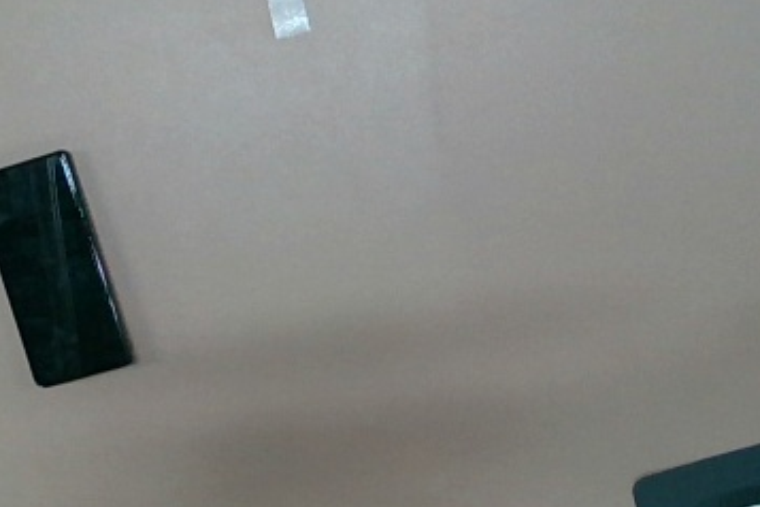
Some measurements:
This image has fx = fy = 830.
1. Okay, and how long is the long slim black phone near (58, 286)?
0.154 m.
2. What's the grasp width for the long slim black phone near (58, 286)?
0.072 m.
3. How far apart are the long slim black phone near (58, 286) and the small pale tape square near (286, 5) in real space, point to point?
0.250 m.
